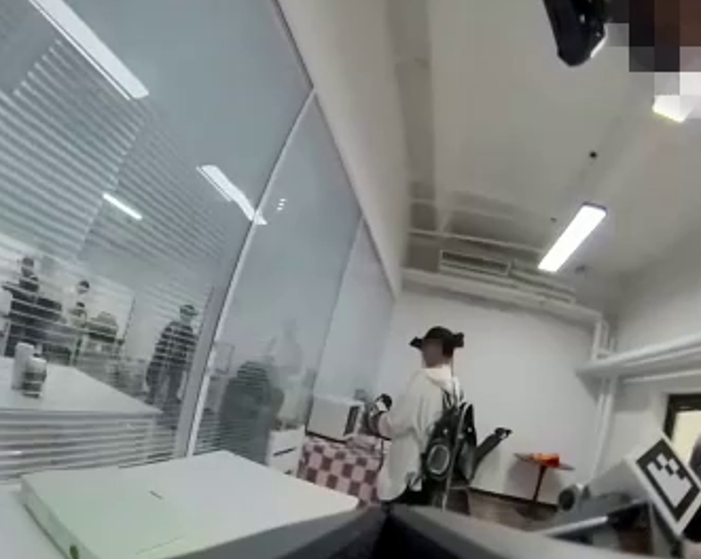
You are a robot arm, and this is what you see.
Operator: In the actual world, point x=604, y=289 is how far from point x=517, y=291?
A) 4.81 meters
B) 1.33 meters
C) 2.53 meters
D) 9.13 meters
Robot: B
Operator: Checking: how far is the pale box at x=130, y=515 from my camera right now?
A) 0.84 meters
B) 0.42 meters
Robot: B
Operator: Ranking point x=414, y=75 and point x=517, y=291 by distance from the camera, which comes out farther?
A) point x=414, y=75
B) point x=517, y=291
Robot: B
